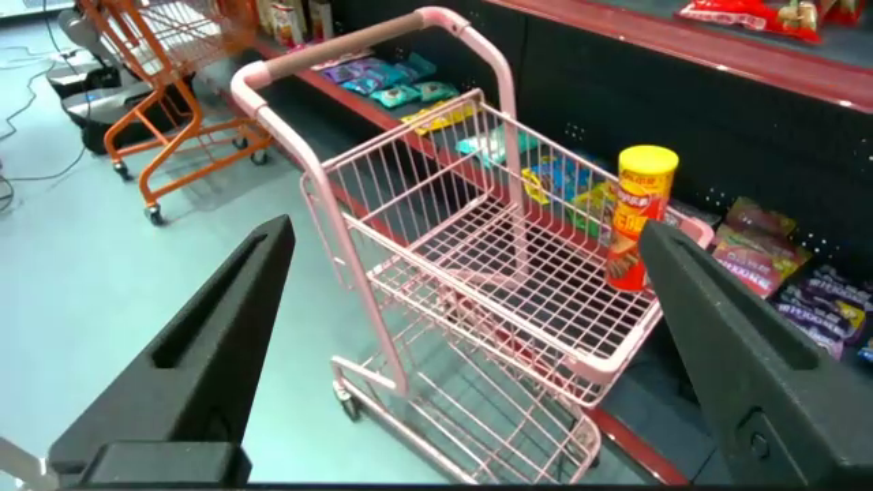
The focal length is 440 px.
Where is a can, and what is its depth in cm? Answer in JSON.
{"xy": [647, 161], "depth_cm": 54.9}
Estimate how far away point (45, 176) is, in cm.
202.0
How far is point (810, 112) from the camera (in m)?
0.76
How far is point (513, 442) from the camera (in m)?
1.08
